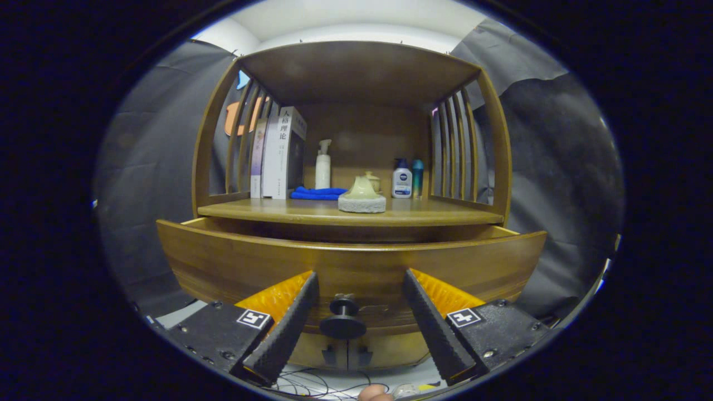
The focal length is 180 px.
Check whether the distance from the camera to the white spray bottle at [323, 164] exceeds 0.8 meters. Nope.
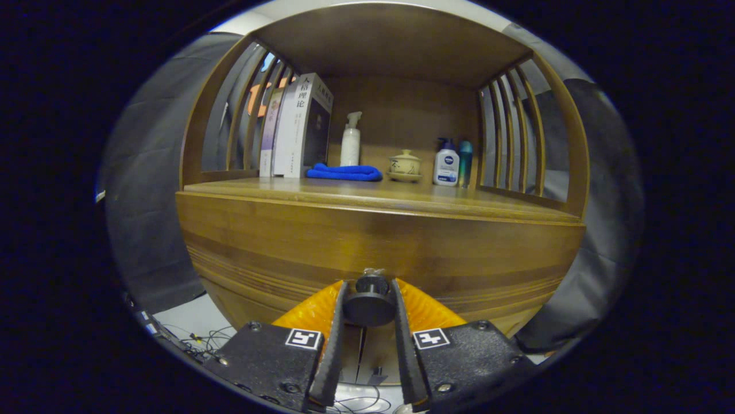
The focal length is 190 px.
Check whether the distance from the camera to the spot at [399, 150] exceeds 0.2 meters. Yep.
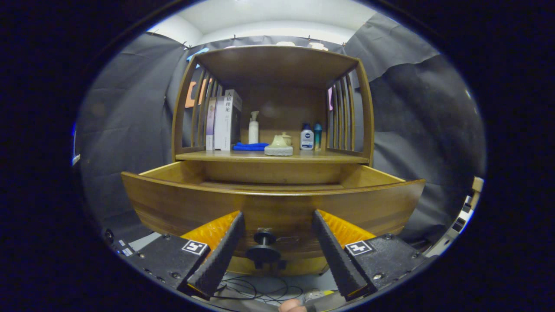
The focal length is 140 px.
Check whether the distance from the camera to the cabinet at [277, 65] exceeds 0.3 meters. Yep.
